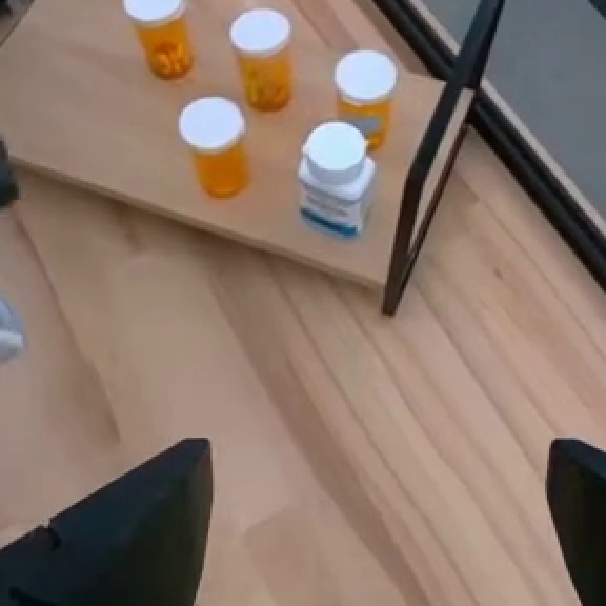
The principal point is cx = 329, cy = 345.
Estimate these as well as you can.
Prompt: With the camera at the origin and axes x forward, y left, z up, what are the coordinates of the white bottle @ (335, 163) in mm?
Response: (444, -9, 118)

